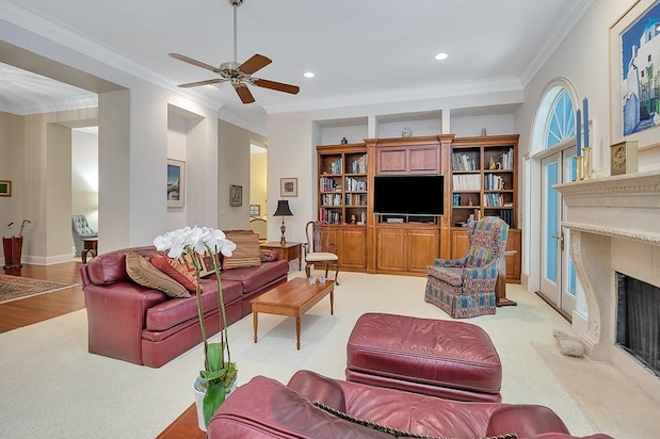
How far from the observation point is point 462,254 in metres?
5.15

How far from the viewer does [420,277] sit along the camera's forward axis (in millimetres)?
5311

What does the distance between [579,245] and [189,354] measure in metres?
3.25

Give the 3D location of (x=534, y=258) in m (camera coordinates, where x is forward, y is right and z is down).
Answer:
(4.47, 2.89, 0.55)

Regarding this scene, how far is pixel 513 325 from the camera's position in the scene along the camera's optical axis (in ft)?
10.6

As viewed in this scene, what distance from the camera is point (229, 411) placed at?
1.94 ft

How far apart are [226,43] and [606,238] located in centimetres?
427

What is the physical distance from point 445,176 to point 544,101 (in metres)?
1.65

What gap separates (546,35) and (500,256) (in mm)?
2507

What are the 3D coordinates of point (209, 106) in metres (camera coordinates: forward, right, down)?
(5.81, -2.18, -2.05)

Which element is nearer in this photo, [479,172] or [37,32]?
[37,32]

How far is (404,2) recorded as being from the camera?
298cm

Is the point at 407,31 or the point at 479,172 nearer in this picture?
the point at 407,31

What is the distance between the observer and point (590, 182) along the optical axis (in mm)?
2249

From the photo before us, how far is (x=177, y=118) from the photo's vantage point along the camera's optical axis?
582 cm

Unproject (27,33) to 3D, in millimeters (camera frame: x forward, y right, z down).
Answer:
(3305, -3091, -1899)

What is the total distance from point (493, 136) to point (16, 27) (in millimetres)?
6038

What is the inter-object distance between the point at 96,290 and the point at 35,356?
0.73 meters

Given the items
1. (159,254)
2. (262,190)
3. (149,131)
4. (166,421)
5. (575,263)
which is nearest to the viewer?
(166,421)

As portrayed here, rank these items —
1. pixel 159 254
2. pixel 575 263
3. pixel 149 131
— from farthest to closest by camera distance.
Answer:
1. pixel 149 131
2. pixel 159 254
3. pixel 575 263

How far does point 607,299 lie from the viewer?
8.12ft

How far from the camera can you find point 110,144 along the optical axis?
4.43 metres
